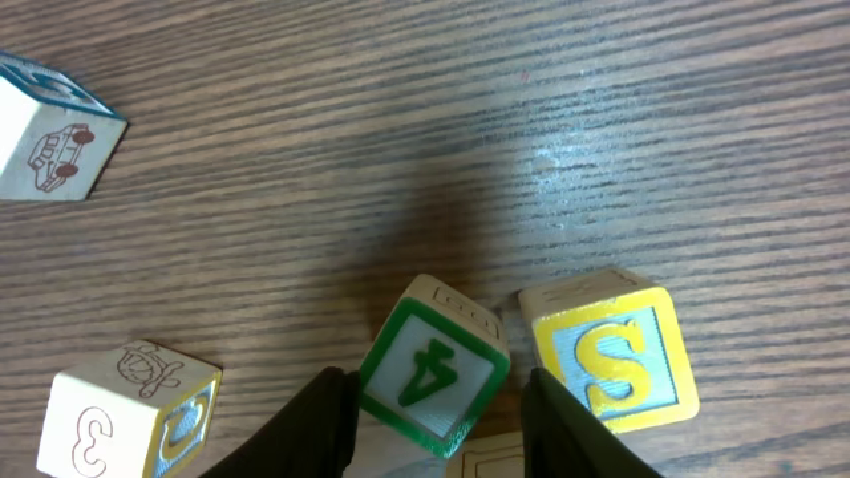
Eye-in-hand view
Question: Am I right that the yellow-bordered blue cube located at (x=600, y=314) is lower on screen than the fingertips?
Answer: no

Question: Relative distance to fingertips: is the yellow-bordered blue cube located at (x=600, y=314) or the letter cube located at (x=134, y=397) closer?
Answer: yellow-bordered blue cube

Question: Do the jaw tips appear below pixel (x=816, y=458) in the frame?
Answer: no

